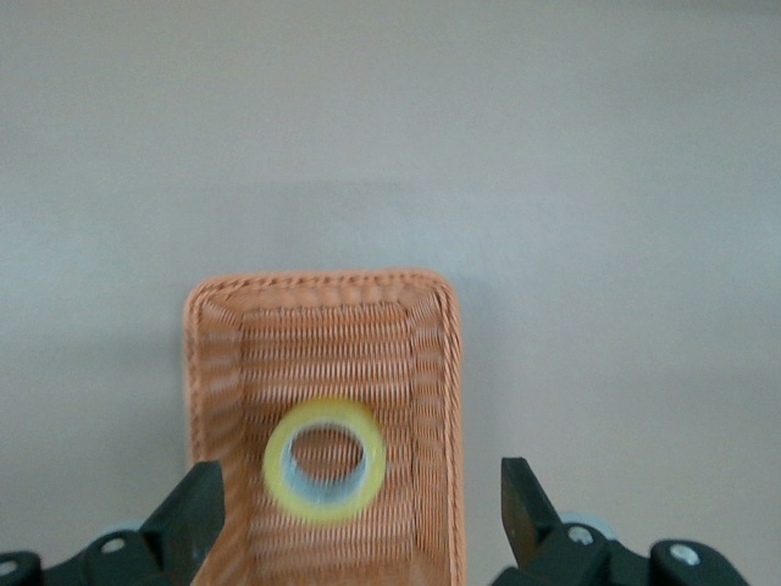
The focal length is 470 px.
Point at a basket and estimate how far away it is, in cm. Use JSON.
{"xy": [275, 342], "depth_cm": 47.1}
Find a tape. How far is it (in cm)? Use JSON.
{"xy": [315, 501], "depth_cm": 44.1}
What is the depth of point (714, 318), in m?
0.50
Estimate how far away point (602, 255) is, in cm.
49.6
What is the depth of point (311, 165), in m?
0.48
